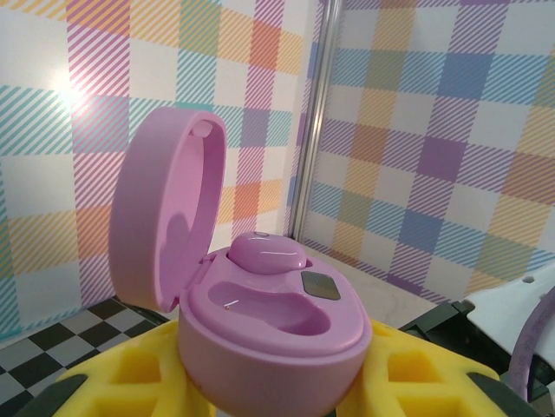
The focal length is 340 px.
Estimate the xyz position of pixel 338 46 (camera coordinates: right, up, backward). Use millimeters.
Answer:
(170, 419, -872)

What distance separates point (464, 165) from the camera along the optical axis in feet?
2.40

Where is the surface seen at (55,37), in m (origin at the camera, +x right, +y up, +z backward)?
(-0.288, 0.228, -0.447)

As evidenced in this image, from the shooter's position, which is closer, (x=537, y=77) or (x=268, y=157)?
(x=537, y=77)

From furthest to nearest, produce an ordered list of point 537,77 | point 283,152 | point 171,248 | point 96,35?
1. point 283,152
2. point 537,77
3. point 96,35
4. point 171,248

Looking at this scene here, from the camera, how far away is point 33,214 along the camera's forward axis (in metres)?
0.49

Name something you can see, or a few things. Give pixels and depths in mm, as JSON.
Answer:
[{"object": "seated earbud", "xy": [265, 252], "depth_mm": 87}, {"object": "pink case", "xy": [270, 339], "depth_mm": 54}]

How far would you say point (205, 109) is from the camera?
0.67m

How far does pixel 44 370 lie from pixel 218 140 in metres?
0.43

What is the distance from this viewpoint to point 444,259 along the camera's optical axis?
786 mm

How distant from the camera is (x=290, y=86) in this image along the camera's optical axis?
0.84 meters

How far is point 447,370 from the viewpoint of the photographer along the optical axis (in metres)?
0.06

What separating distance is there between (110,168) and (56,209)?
0.331 feet

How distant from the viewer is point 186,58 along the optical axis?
60.0 centimetres

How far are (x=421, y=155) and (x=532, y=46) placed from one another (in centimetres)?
27.6

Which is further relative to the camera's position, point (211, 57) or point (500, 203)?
point (500, 203)

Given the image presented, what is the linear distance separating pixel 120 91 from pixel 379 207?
0.64 m

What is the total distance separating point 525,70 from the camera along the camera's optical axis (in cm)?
64.3
